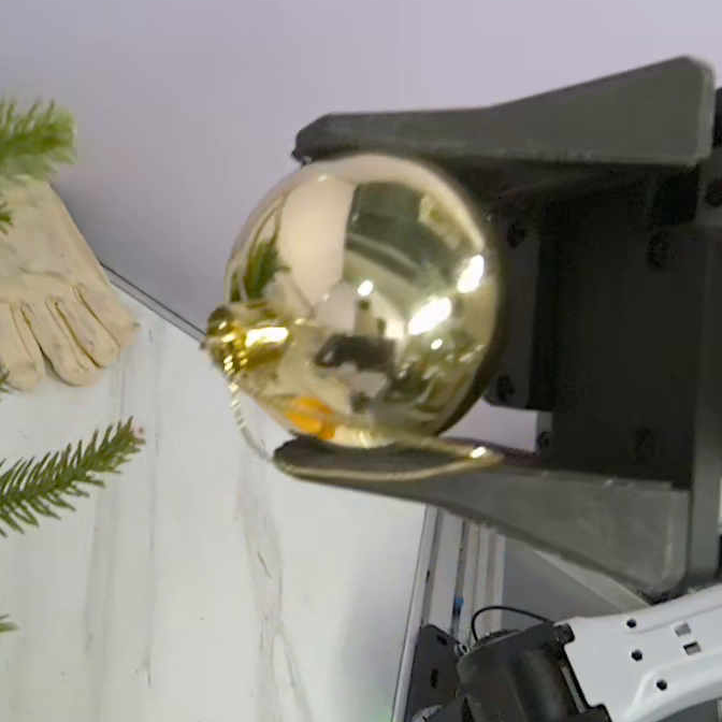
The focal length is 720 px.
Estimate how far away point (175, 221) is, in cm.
72.8
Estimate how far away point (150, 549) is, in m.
0.54
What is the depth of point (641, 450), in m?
0.16
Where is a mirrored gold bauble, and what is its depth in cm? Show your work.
Position in the image: (351, 332)
Edges: (317, 437), (413, 160)
Apparent size = sqrt((413 - 317)**2 + (437 - 160)**2) = 293 px
Actual size ~ 5.2 cm
Depth = focal length * actual size / apparent size = 720 * 5.2 / 293 = 12.8 cm
